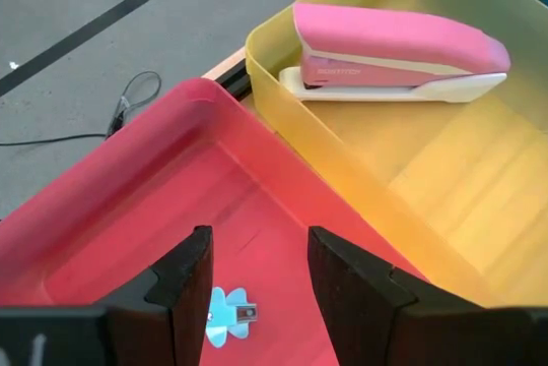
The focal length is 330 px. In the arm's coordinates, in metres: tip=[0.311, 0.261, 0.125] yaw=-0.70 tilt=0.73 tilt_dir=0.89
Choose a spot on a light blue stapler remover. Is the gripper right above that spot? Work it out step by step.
Light blue stapler remover: at (231, 313)
Where the gripper would land: (251, 283)
Offset right in the picture ≈ -0.013 m
Offset up in the picture ≈ -0.020 m
Picture right, in the arm's axes = (cos(yaw), sin(yaw)) = (cos(-0.70), sin(-0.70)) = (0.765, -0.644)
Picture up, in the arm's axes = (-sin(yaw), cos(yaw)) = (0.644, 0.765)
Move = offset right · picture right + offset up · picture up = -0.013 · (0.765, -0.644) + (-0.020) · (0.644, 0.765) = (-0.023, -0.007) m
New position = tip + move = (0.311, 0.261) + (-0.023, -0.007) = (0.288, 0.254) m
Distance to move = √((-0.023)² + (-0.007)²) = 0.024 m
Lined up (within 0.02 m)? 0.024 ≥ 0.02, so no
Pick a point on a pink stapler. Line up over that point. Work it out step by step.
Pink stapler: at (385, 55)
Where the gripper would land: (251, 283)
Offset right in the picture ≈ 0.092 m
Offset up in the picture ≈ 0.142 m
Picture right, in the arm's axes = (cos(yaw), sin(yaw)) = (cos(-0.70), sin(-0.70)) = (0.765, -0.644)
Picture up, in the arm's axes = (-sin(yaw), cos(yaw)) = (0.644, 0.765)
Move = offset right · picture right + offset up · picture up = 0.092 · (0.765, -0.644) + 0.142 · (0.644, 0.765) = (0.162, 0.049) m
New position = tip + move = (0.311, 0.261) + (0.162, 0.049) = (0.473, 0.310) m
Distance to move = √(0.162² + 0.049²) = 0.169 m
Lined up to begin with (within 0.02 m)? 0.169 ≥ 0.02, so no
